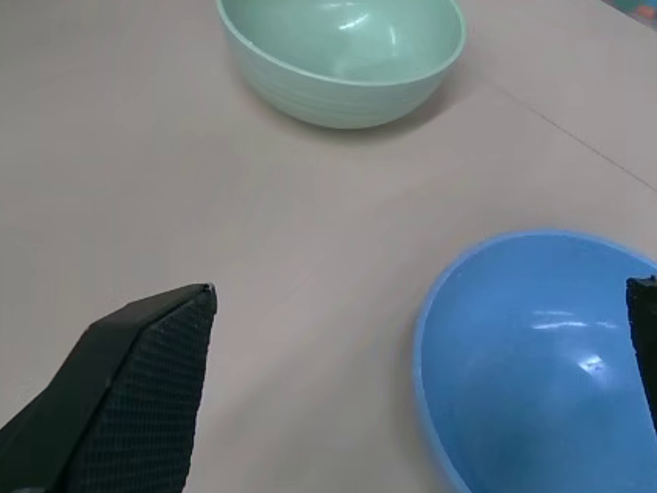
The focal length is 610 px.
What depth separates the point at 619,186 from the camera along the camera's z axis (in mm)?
361

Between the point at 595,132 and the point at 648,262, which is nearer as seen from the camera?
the point at 648,262

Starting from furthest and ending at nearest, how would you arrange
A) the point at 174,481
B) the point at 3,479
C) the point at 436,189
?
the point at 436,189
the point at 174,481
the point at 3,479

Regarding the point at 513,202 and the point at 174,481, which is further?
the point at 513,202

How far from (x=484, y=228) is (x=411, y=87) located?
0.084 metres

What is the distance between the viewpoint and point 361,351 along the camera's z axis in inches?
10.60

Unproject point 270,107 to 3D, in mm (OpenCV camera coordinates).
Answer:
(-33, -80, 353)

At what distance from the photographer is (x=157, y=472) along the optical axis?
79 millimetres

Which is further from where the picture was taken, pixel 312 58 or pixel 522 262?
pixel 312 58

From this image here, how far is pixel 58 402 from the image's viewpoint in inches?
2.63

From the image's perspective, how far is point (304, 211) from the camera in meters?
0.312

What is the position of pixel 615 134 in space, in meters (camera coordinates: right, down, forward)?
(0.191, -0.075, 0.390)

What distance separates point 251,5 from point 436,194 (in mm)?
147

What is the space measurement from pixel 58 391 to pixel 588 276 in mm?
250

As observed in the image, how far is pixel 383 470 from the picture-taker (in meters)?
0.239

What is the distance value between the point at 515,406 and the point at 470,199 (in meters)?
0.124

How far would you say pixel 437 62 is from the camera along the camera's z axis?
1.158 ft

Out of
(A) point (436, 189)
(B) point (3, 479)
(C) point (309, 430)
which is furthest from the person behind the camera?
(A) point (436, 189)

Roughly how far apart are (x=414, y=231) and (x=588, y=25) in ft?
0.922

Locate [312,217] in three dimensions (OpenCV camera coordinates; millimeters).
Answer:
(-8, -15, 311)

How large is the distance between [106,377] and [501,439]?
21.0cm

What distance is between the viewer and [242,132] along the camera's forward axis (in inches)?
13.27

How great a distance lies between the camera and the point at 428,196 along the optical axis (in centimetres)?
33.1
